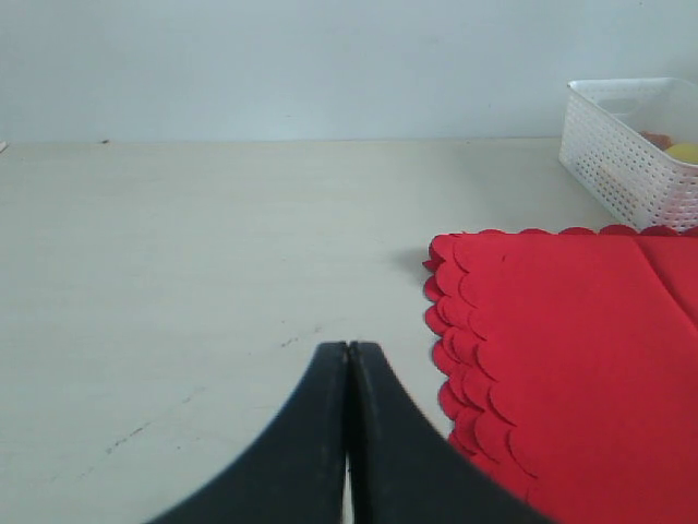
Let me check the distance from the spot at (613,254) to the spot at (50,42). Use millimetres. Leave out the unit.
612
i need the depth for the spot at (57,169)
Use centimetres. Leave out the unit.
60.9
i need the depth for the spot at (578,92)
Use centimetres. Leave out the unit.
58.8
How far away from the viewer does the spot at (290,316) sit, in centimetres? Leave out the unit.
41.6
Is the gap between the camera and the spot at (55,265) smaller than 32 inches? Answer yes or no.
Yes.
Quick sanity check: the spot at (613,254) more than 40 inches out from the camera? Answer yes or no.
No.
